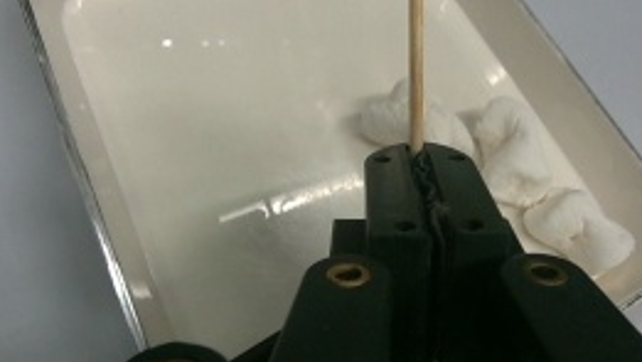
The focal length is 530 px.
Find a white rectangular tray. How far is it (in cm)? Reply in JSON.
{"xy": [217, 11], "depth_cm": 15.5}
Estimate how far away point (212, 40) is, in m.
0.149
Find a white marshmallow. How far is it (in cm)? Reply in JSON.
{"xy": [569, 222], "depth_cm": 15.9}
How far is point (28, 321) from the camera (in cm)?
10.1
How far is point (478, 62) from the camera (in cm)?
18.7
